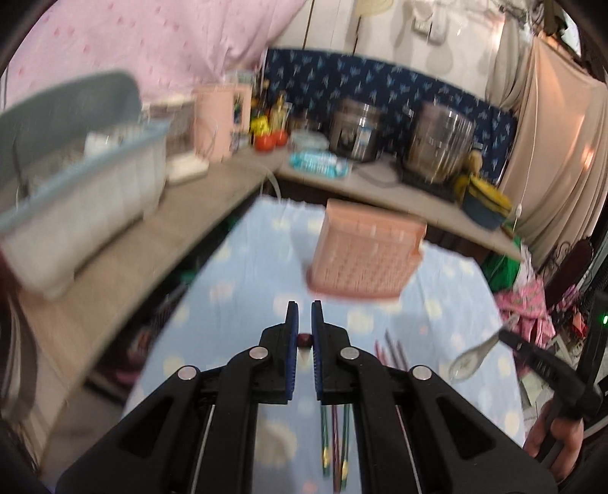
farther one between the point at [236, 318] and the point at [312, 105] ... the point at [312, 105]
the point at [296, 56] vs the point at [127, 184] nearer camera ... the point at [127, 184]
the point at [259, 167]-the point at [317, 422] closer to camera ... the point at [317, 422]
